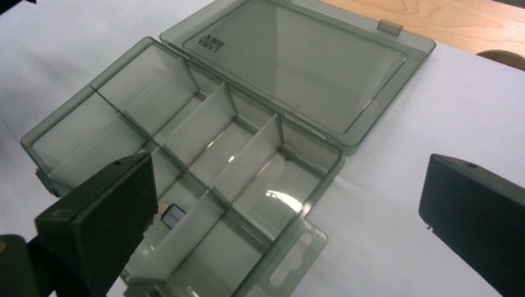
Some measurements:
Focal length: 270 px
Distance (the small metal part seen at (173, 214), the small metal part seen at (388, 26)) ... 23.9cm
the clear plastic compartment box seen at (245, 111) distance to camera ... 22.7cm
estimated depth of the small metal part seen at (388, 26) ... 23.8cm
